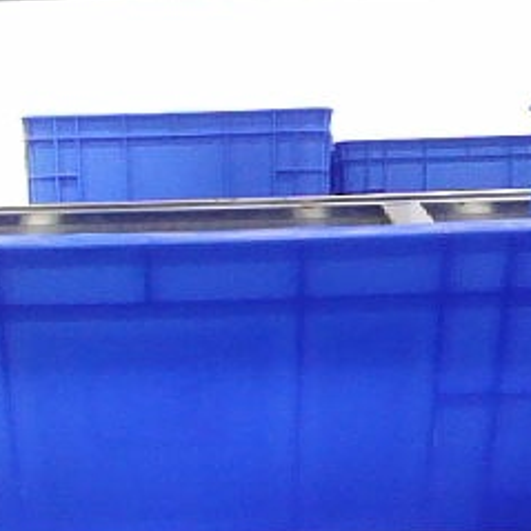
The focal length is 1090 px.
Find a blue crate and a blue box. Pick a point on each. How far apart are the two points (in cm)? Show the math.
Blue crate: pixel (243, 152), depth ≈ 153.8 cm
Blue box: pixel (481, 163), depth ≈ 186.3 cm
Difference in the image plane ≈ 43.3 cm
Depth difference = 186.3 - 153.8 = 32.5 cm
Distance = sqrt(difference in the image plane^2 + depth difference^2) = sqrt(43.3^2 + 32.5^2) = 54.1 cm
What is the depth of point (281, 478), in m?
0.540
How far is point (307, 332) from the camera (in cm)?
50.9
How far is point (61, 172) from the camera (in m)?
1.554
